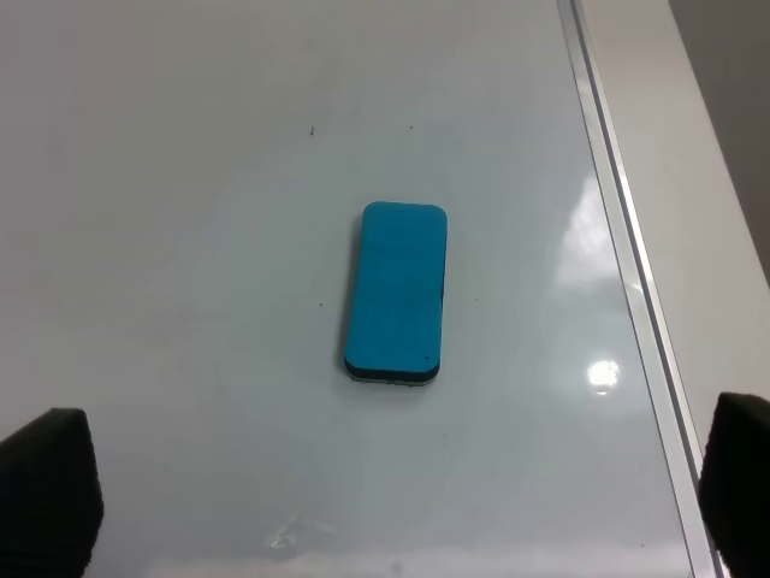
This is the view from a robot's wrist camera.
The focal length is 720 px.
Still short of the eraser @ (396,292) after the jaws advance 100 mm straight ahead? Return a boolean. true
